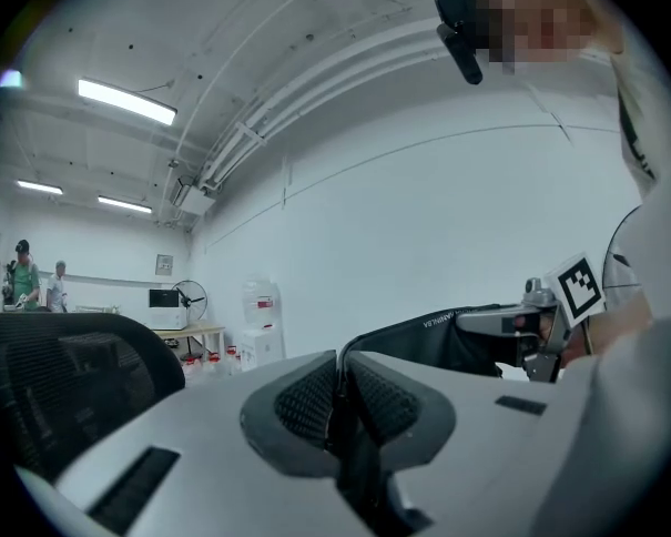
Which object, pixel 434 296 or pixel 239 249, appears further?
pixel 239 249

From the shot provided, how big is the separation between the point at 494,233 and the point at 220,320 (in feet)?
11.999

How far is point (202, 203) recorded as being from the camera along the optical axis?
2.805m

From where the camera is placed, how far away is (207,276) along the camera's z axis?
3.124m

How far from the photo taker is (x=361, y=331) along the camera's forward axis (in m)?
1.123

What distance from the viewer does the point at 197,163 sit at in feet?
7.637

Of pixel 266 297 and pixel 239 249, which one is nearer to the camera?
pixel 266 297

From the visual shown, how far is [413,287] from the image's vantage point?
955 mm

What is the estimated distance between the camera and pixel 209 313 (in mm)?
2993

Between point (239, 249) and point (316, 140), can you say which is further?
point (239, 249)

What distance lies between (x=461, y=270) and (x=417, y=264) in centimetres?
26.0

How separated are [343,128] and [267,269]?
1.695 meters

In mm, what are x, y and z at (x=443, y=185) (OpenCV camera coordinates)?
(677, -525, 881)

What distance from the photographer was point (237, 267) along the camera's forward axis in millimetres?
2244

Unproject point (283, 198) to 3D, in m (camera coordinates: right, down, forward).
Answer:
(-0.584, -0.783, 1.748)

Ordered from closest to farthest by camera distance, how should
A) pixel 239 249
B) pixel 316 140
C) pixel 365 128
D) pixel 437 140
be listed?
1. pixel 437 140
2. pixel 365 128
3. pixel 316 140
4. pixel 239 249

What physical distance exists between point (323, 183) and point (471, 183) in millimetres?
1182

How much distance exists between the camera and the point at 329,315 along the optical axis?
1.280m

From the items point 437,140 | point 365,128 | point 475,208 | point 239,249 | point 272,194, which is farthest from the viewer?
point 239,249

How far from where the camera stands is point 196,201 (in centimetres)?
270.6

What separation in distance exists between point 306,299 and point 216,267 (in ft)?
7.949

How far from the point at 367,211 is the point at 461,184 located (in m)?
0.656

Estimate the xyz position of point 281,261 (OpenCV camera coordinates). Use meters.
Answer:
(-0.554, -0.073, 1.670)
